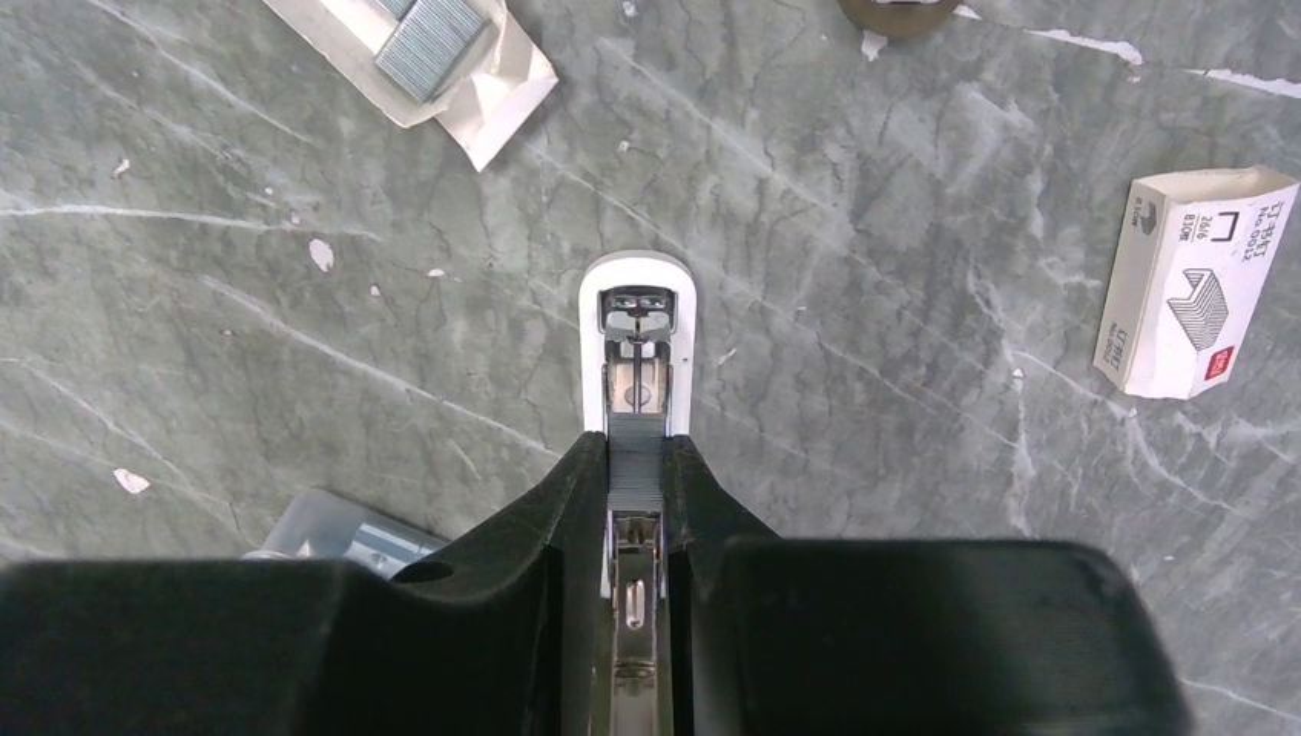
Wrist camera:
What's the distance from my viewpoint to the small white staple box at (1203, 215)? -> roughly 14.9 cm
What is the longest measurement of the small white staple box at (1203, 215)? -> roughly 5.7 cm
